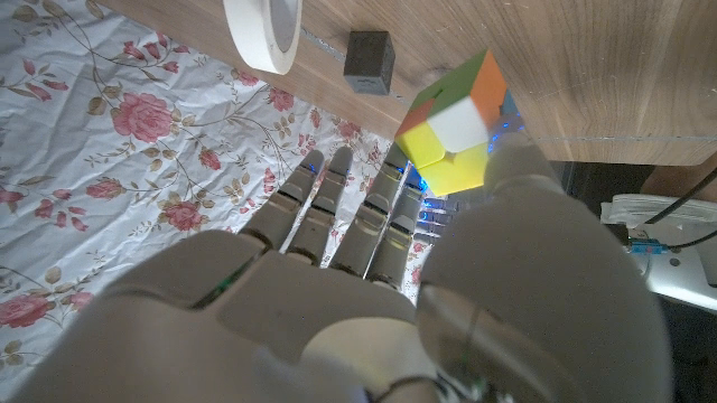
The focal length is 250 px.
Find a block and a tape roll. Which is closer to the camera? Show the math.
Block: pixel (417, 140), depth ≈ 13.5 cm
Tape roll: pixel (264, 20), depth ≈ 16.8 cm
Depths: 13.5 < 16.8
Answer: block
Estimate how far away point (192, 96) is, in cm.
48.7
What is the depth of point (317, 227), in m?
0.116
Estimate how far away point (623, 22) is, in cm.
23.6
